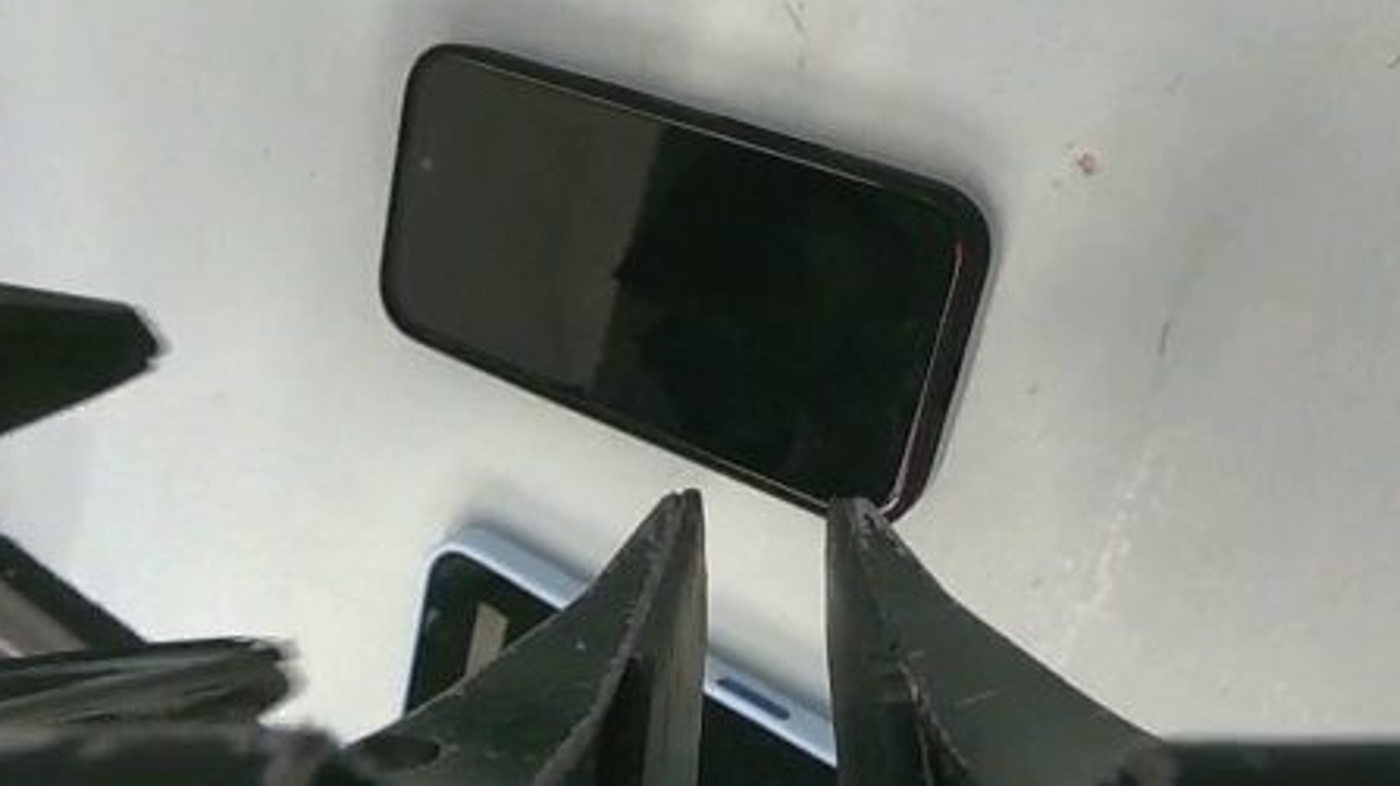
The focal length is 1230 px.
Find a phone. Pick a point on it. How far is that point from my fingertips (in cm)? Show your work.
Where the fingertips would meet: pixel (765, 520), depth: about 14.9 cm
Phone: pixel (750, 295), depth: about 26.7 cm
Ahead = object depth - fingertip depth = 26.7 - 14.9 = 11.8 cm
Right of the fingertips: about -0.4 cm
Down from the fingertips: about -3.5 cm
Distance = sqrt(ahead^2 + right^2 + down^2) = sqrt(11.8^2 + (-0.4)^2 + (-3.5)^2) = 12.3 cm
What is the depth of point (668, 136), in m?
0.269
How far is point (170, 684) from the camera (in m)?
0.159
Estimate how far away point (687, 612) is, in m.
0.125
